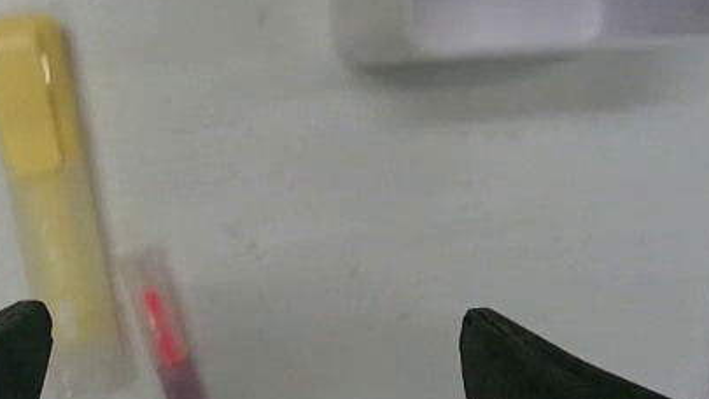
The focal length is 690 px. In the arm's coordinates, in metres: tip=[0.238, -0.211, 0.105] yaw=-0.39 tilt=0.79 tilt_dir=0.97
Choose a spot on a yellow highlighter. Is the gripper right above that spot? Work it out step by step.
Yellow highlighter: pixel (21, 46)
Going straight down, the gripper lands at: (211, 263)
Gap right in the picture ≈ -0.056 m
Gap up in the picture ≈ 0.067 m
Picture right, in the arm's axes = (cos(yaw), sin(yaw)) = (cos(-0.39), sin(-0.39)) = (0.925, -0.380)
Picture up, in the arm's axes = (-sin(yaw), cos(yaw)) = (0.380, 0.925)
Move = gap right × picture right + gap up × picture up = -0.056 × (0.925, -0.380) + 0.067 × (0.380, 0.925) = (-0.026, 0.083) m
Goal = tip + move = (0.238, -0.211) + (-0.026, 0.083) = (0.212, -0.128) m
Length of the move = √((-0.026)² + 0.083²) = 0.087 m
Lined up (within 0.02 m)? 0.087 ≥ 0.02, so no
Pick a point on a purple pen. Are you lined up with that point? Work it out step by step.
Purple pen: pixel (146, 268)
Going straight down, the gripper lands at: (211, 263)
Gap right in the picture ≈ -0.021 m
Gap up in the picture ≈ -0.001 m
Picture right, in the arm's axes = (cos(yaw), sin(yaw)) = (cos(-0.39), sin(-0.39)) = (0.925, -0.380)
Picture up, in the arm's axes = (-sin(yaw), cos(yaw)) = (0.380, 0.925)
Move = gap right × picture right + gap up × picture up = -0.021 × (0.925, -0.380) + (-0.001) × (0.380, 0.925) = (-0.020, 0.007) m
Goal = tip + move = (0.238, -0.211) + (-0.020, 0.007) = (0.218, -0.204) m
Length of the move = √((-0.020)² + 0.007²) = 0.021 m
Lined up (within 0.02 m)? 0.021 ≥ 0.02, so no
